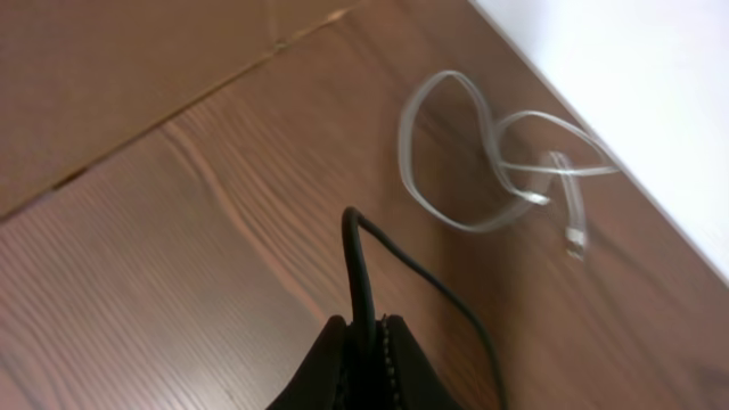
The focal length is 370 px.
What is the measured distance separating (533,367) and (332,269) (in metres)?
0.208

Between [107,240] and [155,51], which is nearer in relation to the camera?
[155,51]

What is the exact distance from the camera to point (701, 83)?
0.301 meters

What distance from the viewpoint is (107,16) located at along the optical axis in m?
0.225

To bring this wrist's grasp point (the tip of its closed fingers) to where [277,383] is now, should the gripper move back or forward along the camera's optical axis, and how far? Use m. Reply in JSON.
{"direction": "forward", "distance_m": 0.206}

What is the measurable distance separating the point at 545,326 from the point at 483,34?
1.037ft

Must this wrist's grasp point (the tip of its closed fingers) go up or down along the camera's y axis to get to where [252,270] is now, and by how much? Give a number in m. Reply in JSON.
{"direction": "down", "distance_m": 0.022}

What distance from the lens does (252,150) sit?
0.341 metres

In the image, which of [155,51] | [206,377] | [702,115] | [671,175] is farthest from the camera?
[671,175]

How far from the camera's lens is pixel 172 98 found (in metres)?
0.326

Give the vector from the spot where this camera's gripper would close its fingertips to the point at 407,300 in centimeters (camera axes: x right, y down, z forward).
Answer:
(3.7, 5.2, 23.9)

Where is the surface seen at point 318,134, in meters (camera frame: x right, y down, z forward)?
(-0.047, -0.068, 0.355)

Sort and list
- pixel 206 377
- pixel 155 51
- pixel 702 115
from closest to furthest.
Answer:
pixel 155 51
pixel 206 377
pixel 702 115

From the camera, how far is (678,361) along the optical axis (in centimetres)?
36.6

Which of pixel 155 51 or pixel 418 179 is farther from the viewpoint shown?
pixel 418 179

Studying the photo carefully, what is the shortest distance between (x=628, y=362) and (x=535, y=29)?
348mm

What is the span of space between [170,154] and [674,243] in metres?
0.520

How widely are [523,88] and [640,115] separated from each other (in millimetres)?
114

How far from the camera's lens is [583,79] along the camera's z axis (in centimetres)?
37.7

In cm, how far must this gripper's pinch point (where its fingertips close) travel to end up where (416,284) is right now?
25.1

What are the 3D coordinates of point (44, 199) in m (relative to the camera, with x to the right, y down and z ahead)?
(-0.266, -0.005, 0.302)

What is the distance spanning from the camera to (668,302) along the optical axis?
379mm

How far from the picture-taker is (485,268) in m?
0.354

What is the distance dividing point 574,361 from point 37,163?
0.489 metres

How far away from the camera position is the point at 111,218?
308mm

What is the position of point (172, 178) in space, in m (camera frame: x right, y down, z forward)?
(-0.171, -0.024, 0.323)

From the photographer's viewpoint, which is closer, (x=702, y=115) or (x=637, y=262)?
(x=702, y=115)
